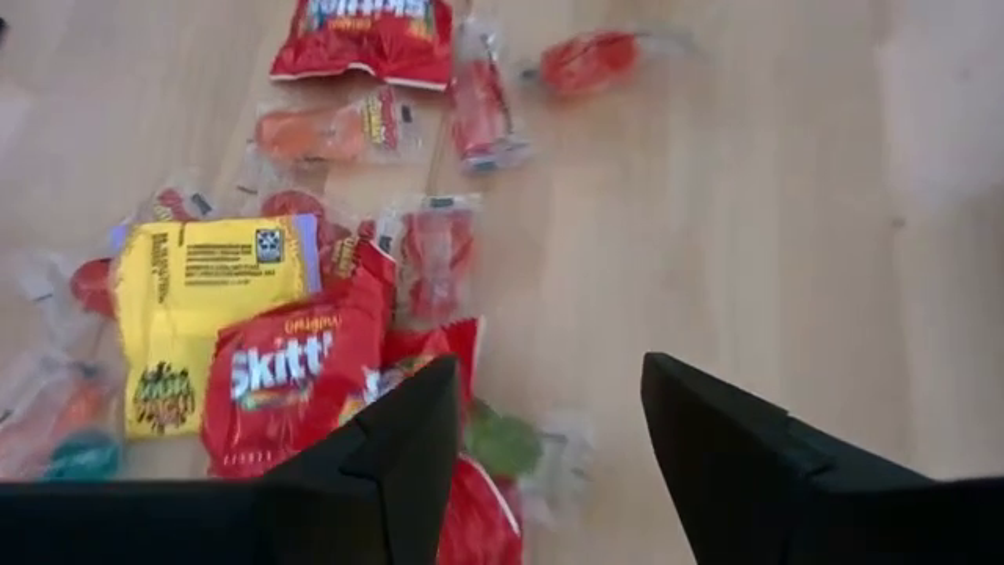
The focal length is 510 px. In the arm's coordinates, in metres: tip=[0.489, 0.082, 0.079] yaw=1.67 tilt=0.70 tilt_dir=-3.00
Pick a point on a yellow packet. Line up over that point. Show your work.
Yellow packet: pixel (204, 272)
Spot straight below the gripper: (540, 412)
Offset right in the picture ≈ -0.119 m
Offset up in the picture ≈ 0.045 m
Picture right, in the arm's axes = (cos(yaw), sin(yaw)) = (cos(1.67), sin(1.67)) = (-0.099, 0.995)
Picture up, in the arm's axes = (-sin(yaw), cos(yaw)) = (-0.995, -0.099)
Move = offset right × picture right + offset up × picture up = -0.119 × (-0.099, 0.995) + 0.045 × (-0.995, -0.099) = (-0.033, -0.123) m
New position = tip + move = (0.489, 0.082) + (-0.033, -0.123) = (0.456, -0.041) m
Length of the move = √((-0.033)² + (-0.123)²) = 0.127 m
Lined up to begin with (within 0.02 m)? 0.127 ≥ 0.02, so no
